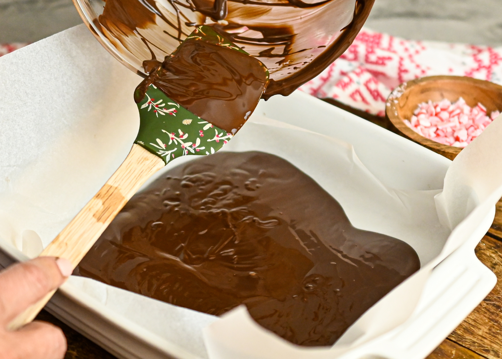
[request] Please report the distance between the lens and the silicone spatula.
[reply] 42.6 cm.
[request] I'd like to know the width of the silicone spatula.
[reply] 5.5 cm.
